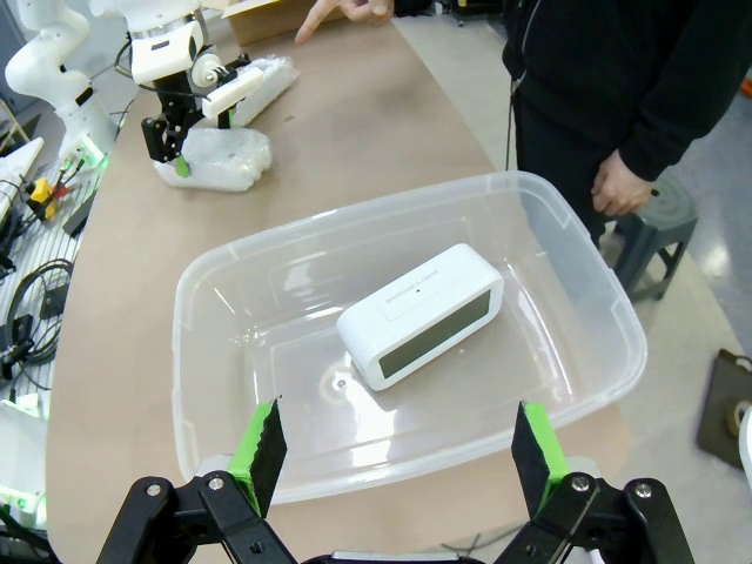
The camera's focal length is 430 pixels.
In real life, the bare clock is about 0.134 meters long.
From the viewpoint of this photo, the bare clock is 0.320 meters away.
